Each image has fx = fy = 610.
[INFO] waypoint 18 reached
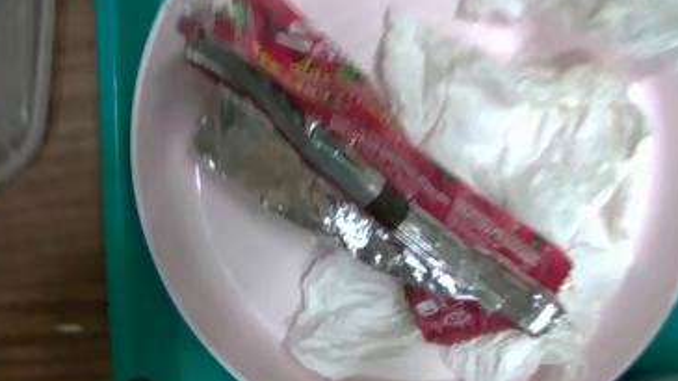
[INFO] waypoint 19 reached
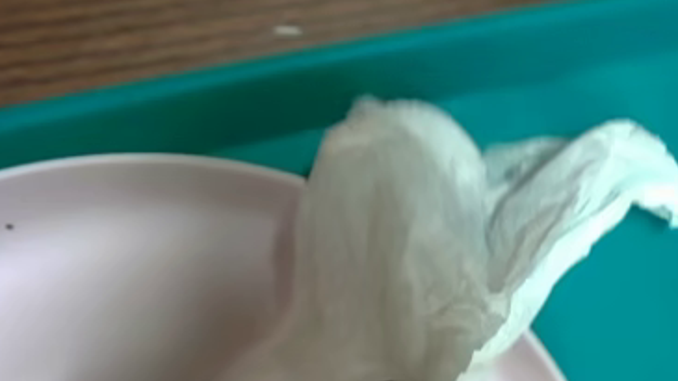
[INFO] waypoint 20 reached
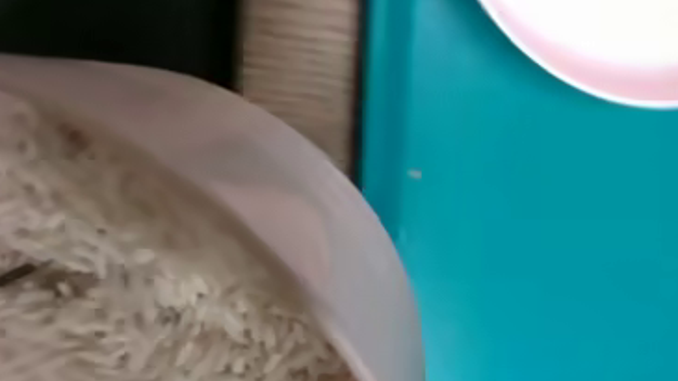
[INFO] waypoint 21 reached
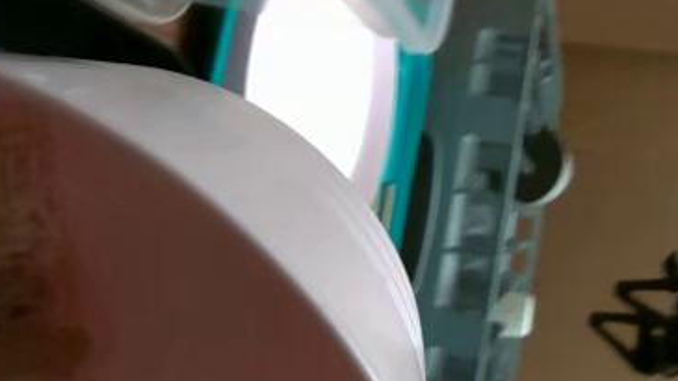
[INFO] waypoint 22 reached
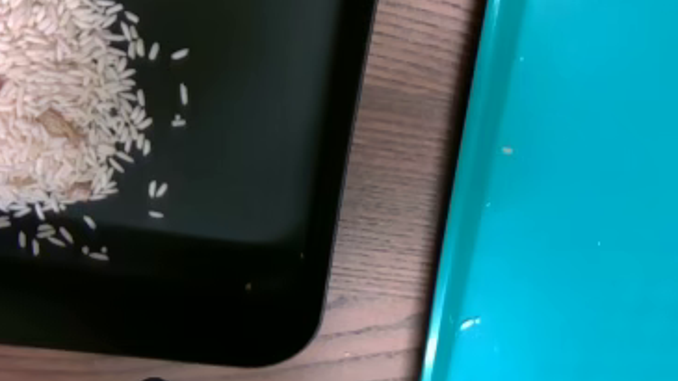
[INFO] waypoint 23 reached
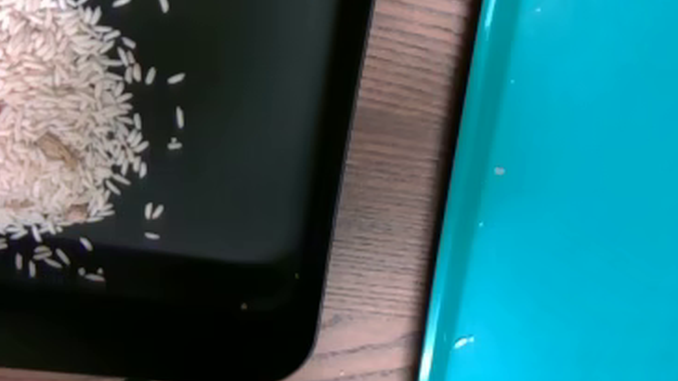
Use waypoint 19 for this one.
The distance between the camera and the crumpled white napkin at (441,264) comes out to 104mm.
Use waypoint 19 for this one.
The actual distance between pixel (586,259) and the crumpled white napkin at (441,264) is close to 57mm.
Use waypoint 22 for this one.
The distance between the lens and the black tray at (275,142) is 229mm.
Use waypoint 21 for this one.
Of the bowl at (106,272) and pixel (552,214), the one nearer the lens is the bowl at (106,272).
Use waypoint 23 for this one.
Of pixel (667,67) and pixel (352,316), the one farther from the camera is pixel (352,316).
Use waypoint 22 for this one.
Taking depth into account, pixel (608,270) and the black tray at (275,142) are 150mm apart.
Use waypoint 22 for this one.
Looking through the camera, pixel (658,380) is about 270mm away.
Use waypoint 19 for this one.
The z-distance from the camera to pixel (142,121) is 130mm.
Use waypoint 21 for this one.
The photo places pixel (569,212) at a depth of 1121mm.
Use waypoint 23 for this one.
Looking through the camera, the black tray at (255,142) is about 230mm away.
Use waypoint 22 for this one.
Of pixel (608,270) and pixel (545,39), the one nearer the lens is pixel (545,39).
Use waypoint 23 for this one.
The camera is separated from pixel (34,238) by 242mm.
